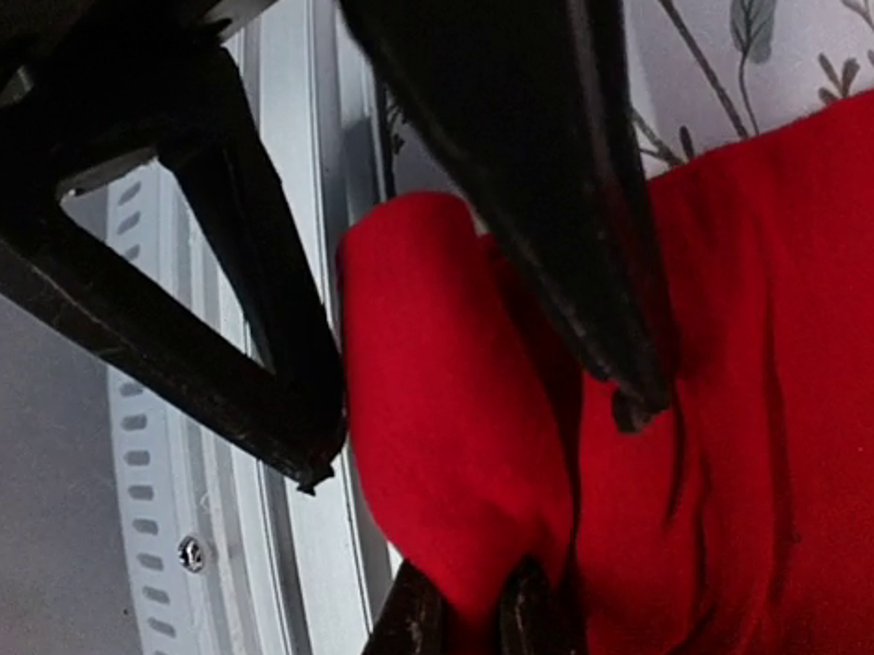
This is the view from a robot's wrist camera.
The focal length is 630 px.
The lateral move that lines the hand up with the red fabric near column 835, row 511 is 5 centimeters right.
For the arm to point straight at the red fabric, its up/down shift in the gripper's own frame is 2 centimeters up.
